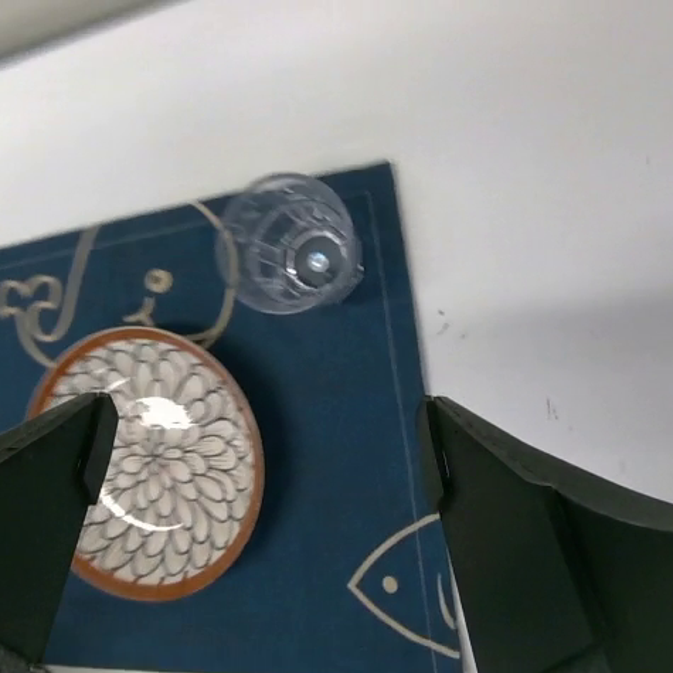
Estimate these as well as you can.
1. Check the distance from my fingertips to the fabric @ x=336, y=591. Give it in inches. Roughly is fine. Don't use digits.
Twelve inches.
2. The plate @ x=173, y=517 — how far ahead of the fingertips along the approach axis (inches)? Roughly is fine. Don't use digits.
Four inches.
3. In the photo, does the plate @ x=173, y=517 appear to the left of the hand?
Yes.
